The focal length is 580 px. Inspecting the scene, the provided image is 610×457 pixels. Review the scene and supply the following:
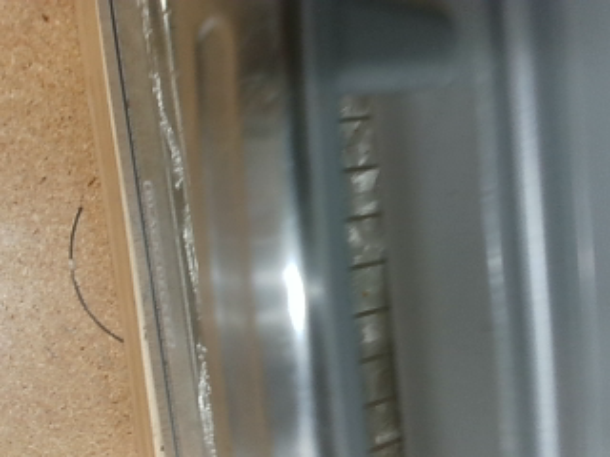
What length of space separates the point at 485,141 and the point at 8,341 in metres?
0.268

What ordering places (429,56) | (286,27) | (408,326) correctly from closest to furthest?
(286,27)
(429,56)
(408,326)

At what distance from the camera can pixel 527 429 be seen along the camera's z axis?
10.2 centimetres

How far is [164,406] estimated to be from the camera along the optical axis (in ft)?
0.794

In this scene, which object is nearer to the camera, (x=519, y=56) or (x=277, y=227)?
(x=277, y=227)

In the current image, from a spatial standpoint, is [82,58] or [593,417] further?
[82,58]

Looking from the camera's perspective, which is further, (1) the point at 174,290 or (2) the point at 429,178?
(1) the point at 174,290

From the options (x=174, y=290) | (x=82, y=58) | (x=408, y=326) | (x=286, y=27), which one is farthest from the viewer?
(x=82, y=58)

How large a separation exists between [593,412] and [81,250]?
0.255 metres

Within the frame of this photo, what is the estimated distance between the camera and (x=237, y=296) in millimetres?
68

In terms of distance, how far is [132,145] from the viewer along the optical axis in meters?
0.222

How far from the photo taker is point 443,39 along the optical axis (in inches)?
3.55

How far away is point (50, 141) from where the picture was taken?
28.4 cm

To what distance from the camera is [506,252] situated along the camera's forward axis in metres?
0.098

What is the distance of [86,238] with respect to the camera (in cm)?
29.6

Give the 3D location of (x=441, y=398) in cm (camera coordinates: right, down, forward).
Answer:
(2.4, 3.2, 10.8)

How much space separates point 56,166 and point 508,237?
0.248 meters

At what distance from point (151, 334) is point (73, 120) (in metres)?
0.120

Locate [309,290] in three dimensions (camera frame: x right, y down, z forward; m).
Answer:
(0.000, 0.007, 0.066)

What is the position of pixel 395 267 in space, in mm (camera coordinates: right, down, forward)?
(15, 8, 110)

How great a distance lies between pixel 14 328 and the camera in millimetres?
285

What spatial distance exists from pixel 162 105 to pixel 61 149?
0.100 m
